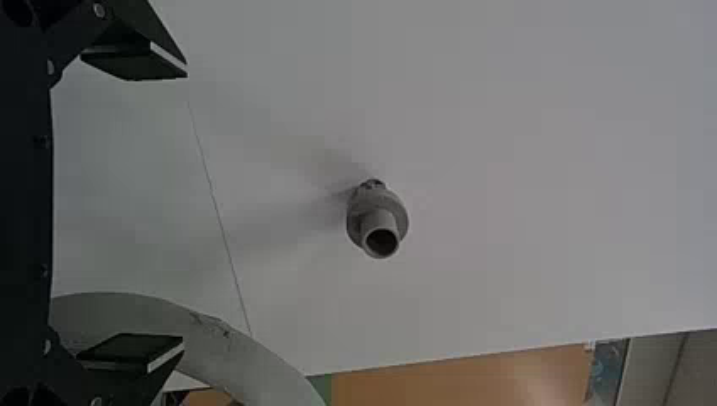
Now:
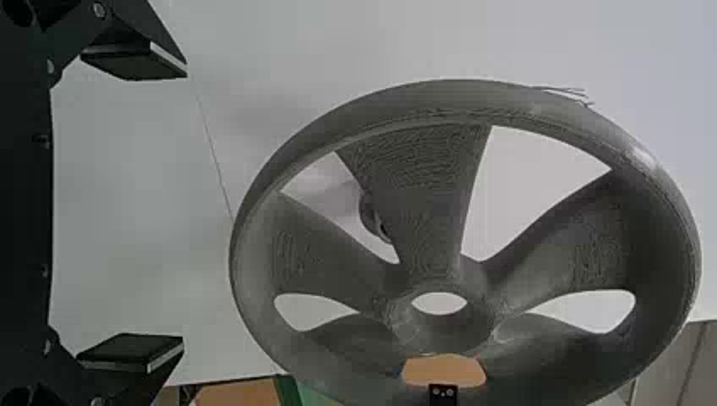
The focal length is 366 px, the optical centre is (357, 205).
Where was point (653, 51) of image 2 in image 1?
[630, 79]
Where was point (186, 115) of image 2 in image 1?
[177, 125]
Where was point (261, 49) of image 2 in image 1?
[253, 63]
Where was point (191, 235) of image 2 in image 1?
[178, 242]
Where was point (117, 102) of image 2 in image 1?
[108, 109]
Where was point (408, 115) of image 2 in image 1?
moved
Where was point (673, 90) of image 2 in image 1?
[649, 116]
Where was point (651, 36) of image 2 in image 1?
[629, 65]
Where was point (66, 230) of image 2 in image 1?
[52, 234]
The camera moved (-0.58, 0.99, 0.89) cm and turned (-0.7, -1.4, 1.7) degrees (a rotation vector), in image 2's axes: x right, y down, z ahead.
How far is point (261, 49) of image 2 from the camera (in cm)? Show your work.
Same point in image 1: (253, 63)
Lens distortion: small
With the camera's turn undone = (253, 63) rotated by (0.7, 1.4, -1.7) degrees = (258, 62)
Parallax in y = 62 - 49 = 13 px
Pixels from centre = 62 - 205 = -143 px
Depth = (focal length * move down - pixels from centre * move ahead) / parallax = (366 * 0.99 - (-143) * 0.89) / 13 = (362.34 - (-127.27)) / 13 = 489.61 / 13 = 37.7 cm
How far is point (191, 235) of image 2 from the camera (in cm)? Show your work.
Same point in image 1: (178, 242)
Lens distortion: small
With the camera's turn undone = (178, 242) rotated by (0.7, 1.4, -1.7) degrees = (190, 242)
Parallax in y = 242 - 235 = 7 px, too small to triangulate
Depth by eye: about 47.0 cm
